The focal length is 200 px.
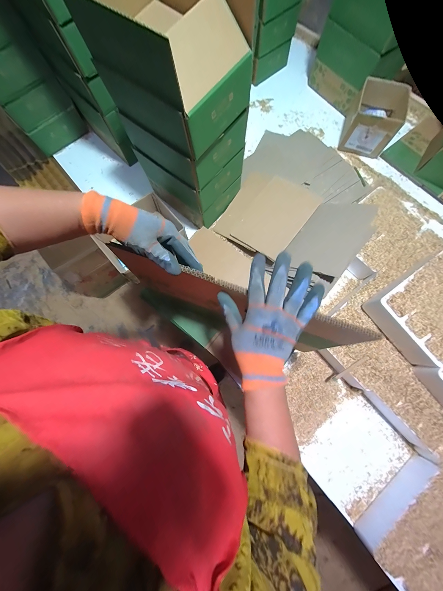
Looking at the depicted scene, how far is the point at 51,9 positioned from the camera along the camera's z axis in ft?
1.288

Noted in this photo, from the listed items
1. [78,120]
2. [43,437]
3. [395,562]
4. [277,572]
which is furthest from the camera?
[78,120]

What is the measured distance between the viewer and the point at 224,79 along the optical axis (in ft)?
1.175

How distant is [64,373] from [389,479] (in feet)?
2.479

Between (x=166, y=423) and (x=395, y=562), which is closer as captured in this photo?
(x=166, y=423)

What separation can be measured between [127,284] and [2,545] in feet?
4.710

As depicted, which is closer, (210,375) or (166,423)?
(166,423)

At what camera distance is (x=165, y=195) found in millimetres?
674

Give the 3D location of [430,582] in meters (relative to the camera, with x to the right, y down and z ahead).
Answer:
(0.416, 0.570, 0.407)

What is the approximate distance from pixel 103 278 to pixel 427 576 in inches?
60.46

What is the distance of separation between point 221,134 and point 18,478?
0.568 metres

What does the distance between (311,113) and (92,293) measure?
1543 millimetres

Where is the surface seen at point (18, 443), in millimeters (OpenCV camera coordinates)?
(-130, 95, 131)

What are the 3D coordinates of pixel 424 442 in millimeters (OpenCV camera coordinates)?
(471, 341, 474)

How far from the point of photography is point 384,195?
2.036 feet

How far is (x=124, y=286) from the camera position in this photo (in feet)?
4.648

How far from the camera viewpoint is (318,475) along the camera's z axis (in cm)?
51.6

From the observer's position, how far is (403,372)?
1.618 ft

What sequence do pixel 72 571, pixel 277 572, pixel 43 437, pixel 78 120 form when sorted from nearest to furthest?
pixel 72 571 < pixel 43 437 < pixel 277 572 < pixel 78 120

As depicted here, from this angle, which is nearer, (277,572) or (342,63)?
(277,572)

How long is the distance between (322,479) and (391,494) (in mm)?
154

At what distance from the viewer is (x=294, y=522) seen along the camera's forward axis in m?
0.229

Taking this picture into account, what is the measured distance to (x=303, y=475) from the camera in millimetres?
251
